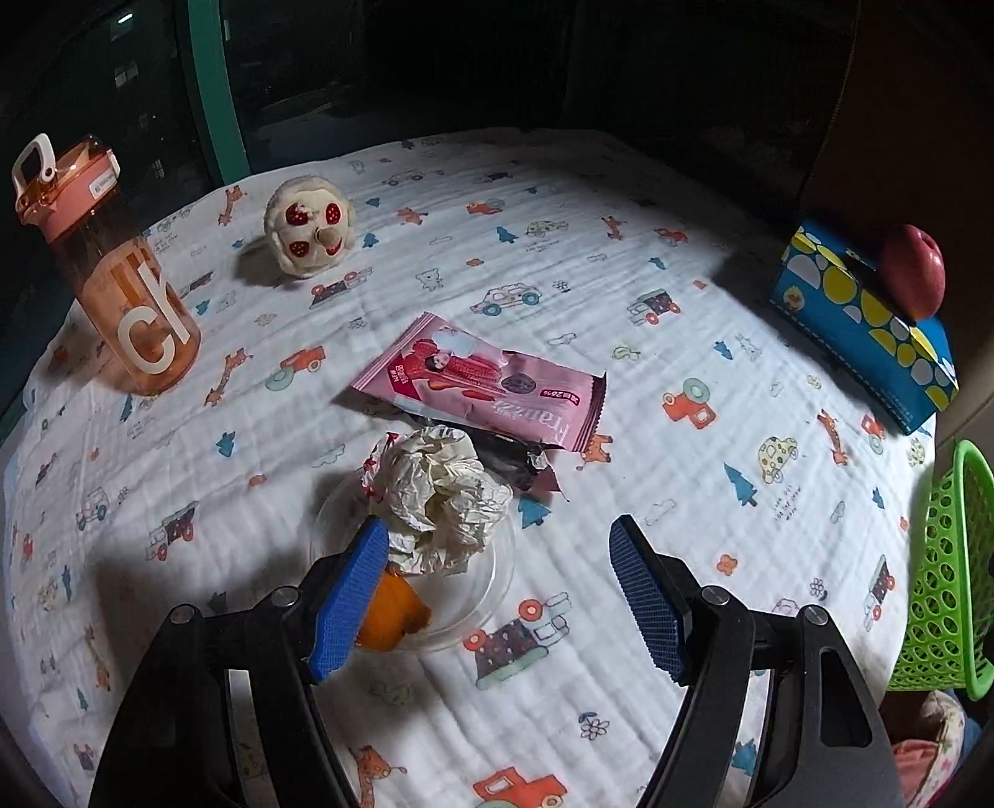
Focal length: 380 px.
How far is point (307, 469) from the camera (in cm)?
19.4
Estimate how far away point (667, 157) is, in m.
0.52
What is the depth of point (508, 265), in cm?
29.8
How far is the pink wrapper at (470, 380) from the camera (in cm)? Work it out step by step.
Real size ≈ 13.1 cm
Endpoints: (386, 350), (596, 426)
Size in pixels = √((596 − 386)² + (426 − 350)²) = 223 px
Distance from the camera = focal length × real size / size in pixels = 380 × 13.1 / 223 = 22.3 cm
